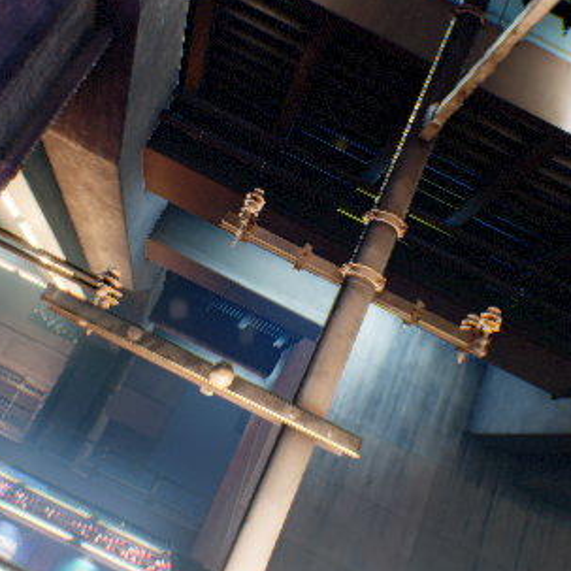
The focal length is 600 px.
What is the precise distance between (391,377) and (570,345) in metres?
5.55

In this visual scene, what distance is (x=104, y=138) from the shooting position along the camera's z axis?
29.1 feet

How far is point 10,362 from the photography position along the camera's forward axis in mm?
44565

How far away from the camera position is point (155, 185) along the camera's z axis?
11.8 m

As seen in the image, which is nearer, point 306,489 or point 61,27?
point 61,27

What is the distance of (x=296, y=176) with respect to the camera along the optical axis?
10.4m

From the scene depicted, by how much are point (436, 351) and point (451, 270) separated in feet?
19.1

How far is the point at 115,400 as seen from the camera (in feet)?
150

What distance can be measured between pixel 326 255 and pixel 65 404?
26879 mm

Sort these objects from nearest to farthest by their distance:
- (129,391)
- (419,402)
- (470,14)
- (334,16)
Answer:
(470,14), (334,16), (419,402), (129,391)

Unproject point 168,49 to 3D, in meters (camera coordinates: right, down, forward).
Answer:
(-1.76, -3.56, 8.65)

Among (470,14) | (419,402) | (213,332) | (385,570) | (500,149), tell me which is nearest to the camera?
(470,14)

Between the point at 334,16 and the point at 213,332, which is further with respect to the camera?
the point at 213,332

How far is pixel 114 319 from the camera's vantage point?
3156 millimetres

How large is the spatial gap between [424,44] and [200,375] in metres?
6.35

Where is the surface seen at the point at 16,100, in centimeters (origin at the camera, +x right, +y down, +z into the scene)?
(-288, -199, 617)

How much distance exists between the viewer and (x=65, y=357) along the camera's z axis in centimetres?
4544

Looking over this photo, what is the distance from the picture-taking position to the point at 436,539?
15345 millimetres

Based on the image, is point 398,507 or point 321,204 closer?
point 321,204

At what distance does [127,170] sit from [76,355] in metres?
27.2

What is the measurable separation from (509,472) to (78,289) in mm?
13045

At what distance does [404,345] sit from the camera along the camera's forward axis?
16.2 metres

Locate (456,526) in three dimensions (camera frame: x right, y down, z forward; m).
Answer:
(4.12, 5.71, 15.52)
